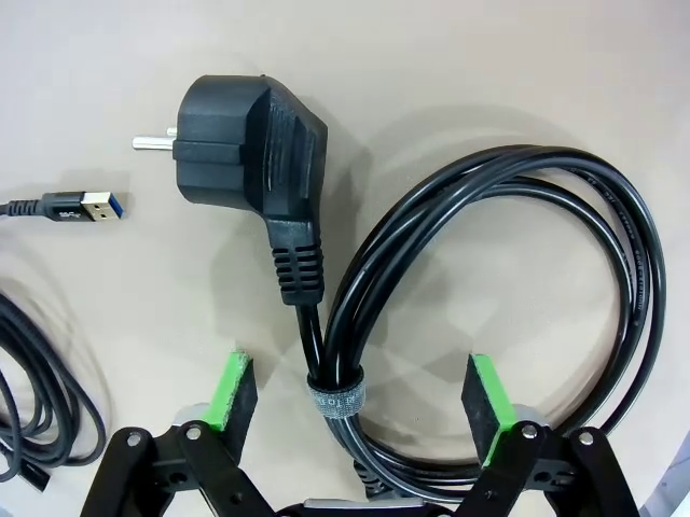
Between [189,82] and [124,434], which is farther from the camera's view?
[189,82]

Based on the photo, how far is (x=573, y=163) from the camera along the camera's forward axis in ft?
0.352

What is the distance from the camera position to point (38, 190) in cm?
11.9

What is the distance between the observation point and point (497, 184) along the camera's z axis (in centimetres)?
11.3

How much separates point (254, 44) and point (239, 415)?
0.387 feet

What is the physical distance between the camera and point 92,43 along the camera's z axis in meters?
0.101

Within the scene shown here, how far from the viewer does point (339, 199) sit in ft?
0.404

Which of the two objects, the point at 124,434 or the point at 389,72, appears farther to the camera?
the point at 389,72

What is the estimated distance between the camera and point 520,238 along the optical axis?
0.420 ft

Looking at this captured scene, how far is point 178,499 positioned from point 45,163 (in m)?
0.187

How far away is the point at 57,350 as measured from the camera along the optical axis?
0.473ft

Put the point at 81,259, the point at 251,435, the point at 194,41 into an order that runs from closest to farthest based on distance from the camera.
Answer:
the point at 194,41 → the point at 81,259 → the point at 251,435

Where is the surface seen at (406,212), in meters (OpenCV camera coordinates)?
(0.018, -0.016, 0.112)

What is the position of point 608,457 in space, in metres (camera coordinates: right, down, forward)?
(0.067, 0.049, 0.075)

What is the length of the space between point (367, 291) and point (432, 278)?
3.1cm

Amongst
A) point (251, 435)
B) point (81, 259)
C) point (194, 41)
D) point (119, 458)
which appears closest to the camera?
point (119, 458)

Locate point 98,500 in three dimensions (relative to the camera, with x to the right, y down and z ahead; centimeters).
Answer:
(-5.7, 5.3, 6.4)

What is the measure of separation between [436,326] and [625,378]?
111mm

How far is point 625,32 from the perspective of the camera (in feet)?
0.326

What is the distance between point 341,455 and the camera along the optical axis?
163 millimetres

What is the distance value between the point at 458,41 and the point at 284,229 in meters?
0.081

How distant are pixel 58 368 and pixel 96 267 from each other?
0.051m
